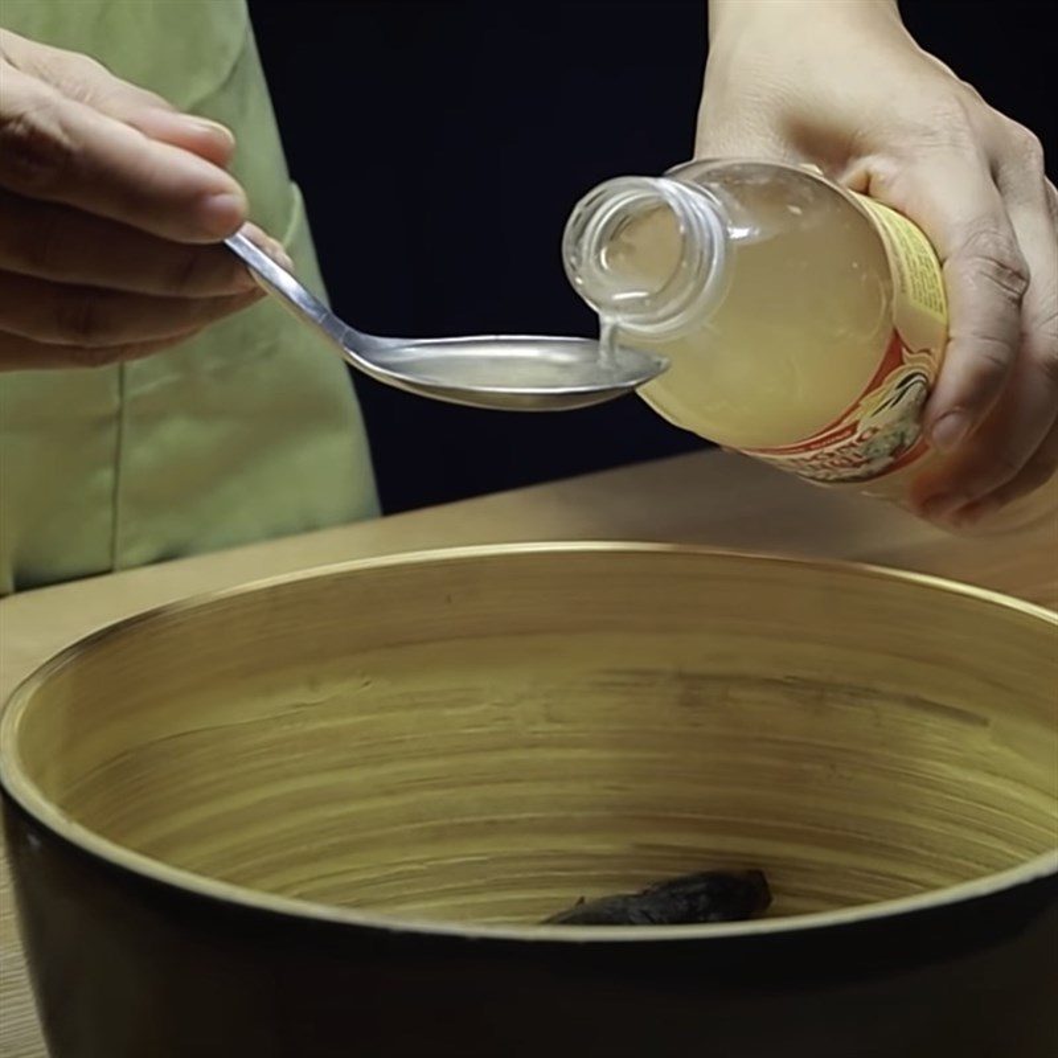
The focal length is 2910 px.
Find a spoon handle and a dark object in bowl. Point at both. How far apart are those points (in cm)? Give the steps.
Spoon handle: pixel (292, 292), depth ≈ 66.5 cm
Dark object in bowl: pixel (677, 902), depth ≈ 67.7 cm
Difference across the image ≈ 16.6 cm
Depth difference = 67.7 - 66.5 = 1.2 cm
Distance = √(difference across the image² + depth difference²) = √(16.6² + 1.2²) = 16.6 cm
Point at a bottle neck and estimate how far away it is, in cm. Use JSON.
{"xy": [647, 254], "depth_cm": 70.3}
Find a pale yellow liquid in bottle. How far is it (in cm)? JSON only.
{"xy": [770, 314], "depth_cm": 71.1}
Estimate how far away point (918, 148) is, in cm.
79.2
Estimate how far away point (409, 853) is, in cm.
69.2
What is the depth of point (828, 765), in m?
0.69
